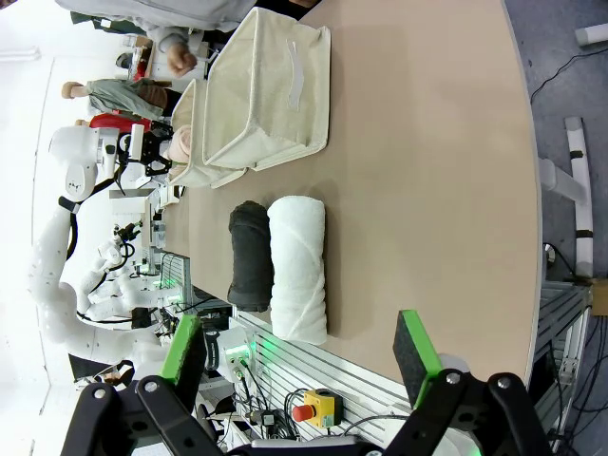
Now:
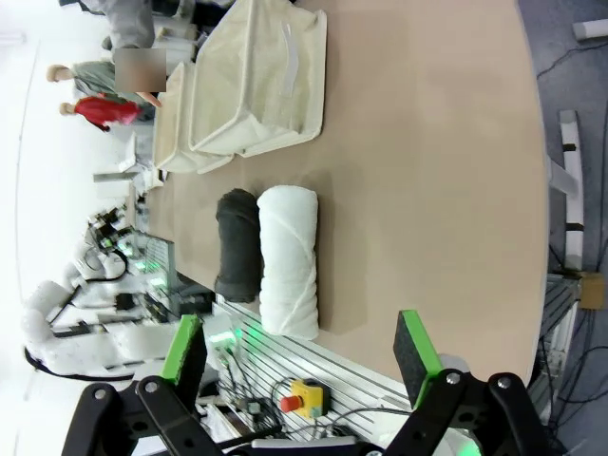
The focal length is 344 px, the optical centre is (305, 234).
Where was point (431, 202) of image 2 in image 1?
[431, 207]
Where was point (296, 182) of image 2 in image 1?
[305, 193]
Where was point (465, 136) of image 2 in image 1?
[462, 141]
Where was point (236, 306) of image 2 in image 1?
[250, 318]
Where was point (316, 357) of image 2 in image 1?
[328, 366]
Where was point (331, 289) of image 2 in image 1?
[338, 295]
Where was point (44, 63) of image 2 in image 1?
[58, 79]
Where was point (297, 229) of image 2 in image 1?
[305, 237]
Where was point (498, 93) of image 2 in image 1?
[491, 99]
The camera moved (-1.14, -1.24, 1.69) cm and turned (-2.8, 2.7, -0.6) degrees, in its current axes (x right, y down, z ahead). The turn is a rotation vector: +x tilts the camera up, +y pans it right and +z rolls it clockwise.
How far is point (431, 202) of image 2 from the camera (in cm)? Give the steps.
Same point in image 1: (431, 207)
Lens distortion: too large to triangulate
Depth by eye ~ 34.1 cm
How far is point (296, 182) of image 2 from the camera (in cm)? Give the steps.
Same point in image 1: (305, 193)
Lens distortion: small
Corrected for the turn = (305, 193) rotated by (2.8, -2.7, 0.6) degrees = (289, 176)
Shift in x = 289 - 296 = -7 px, too small to triangulate
Depth by eye ~ 54.6 cm
